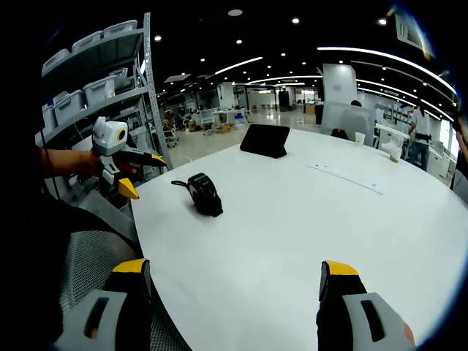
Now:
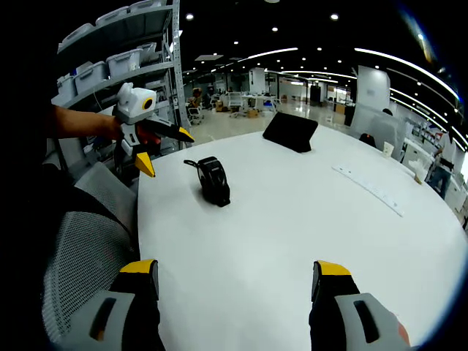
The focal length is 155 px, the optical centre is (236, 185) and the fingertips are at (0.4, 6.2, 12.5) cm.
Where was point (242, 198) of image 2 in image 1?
[232, 206]
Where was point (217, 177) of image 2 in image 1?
[208, 190]
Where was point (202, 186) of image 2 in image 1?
[195, 201]
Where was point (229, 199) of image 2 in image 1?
[222, 208]
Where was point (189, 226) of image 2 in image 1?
[190, 238]
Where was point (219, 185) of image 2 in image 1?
[210, 197]
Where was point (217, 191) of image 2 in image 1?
[210, 202]
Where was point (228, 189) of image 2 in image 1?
[219, 199]
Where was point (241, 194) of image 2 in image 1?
[231, 203]
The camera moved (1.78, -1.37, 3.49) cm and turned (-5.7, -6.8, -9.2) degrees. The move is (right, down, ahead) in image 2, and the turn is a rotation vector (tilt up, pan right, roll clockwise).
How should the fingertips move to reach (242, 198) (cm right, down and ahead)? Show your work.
Same point in image 1: (232, 206)
Lens distortion: small
With the camera's turn undone = (232, 206) rotated by (5.7, 6.8, 9.2) degrees = (248, 191)
Disparity in y = 191 − 198 = -7 px, too small to triangulate
Estimated depth ≈ 34.4 cm
Right of the camera = (x − centre x) × depth / focal length = (242 − 236) × 34.4 / 155 = 1.3 cm
Down from the camera = (y − centre y) × depth / focal length = (198 − 185) × 34.4 / 155 = 2.9 cm
Offset = (right, down, depth) − fingertips = (1.3, 2.9, 34.4) − (0.4, 6.2, 12.5) = (0.9, -3.3, 21.9) cm
Would closing now pinch that exact spot? no
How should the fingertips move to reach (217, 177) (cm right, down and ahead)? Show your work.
Same point in image 1: (208, 190)
Lens distortion: small
With the camera's turn undone = (208, 190) rotated by (5.7, 6.8, 9.2) degrees = (227, 172)
Disparity in x = 227 − 217 = 10 px
Pixels from centre = 227 − 236 = -9 px
Depth = (focal length × move right − pixels from centre × move ahead) / disparity = (155 × 1.78 − (-9) × 3.49) / 10 = (275.9 − (-31.41)) / 10 = 307.31 / 10 = 30.7 cm
Right of the camera = (x − centre x) × depth / focal length = (217 − 236) × 30.7 / 155 = -3.8 cm
Down from the camera = (y − centre y) × depth / focal length = (177 − 185) × 30.7 / 155 = -1.6 cm
Offset = (right, down, depth) − fingertips = (-3.8, -1.6, 30.7) − (0.4, 6.2, 12.5) = (-4.2, -7.8, 18.2) cm
Would closing now pinch that exact spot? no
